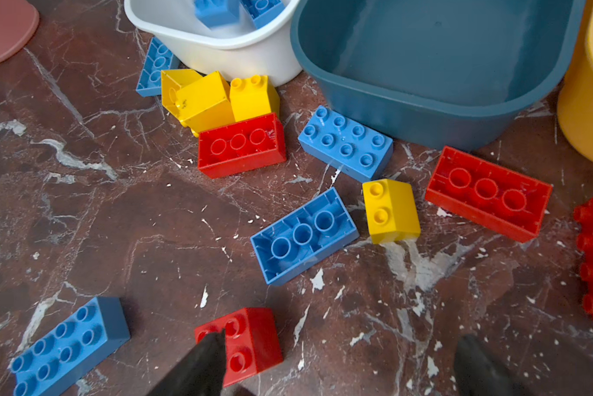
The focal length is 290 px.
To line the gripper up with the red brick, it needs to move 5 cm left.
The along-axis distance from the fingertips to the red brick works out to 4 cm.
